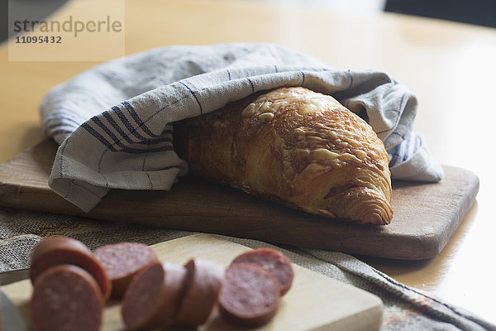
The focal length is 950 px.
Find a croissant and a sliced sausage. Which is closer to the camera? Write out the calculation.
Croissant: at (293, 153), depth ≈ 65.4 cm
Sliced sausage: at (68, 256), depth ≈ 53.5 cm
Comparison: 53.5 < 65.4
Closer to the camera: sliced sausage
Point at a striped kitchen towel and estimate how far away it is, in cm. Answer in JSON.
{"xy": [200, 83], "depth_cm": 70.6}
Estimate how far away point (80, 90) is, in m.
0.833
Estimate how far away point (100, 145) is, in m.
0.699
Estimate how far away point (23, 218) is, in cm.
70.4
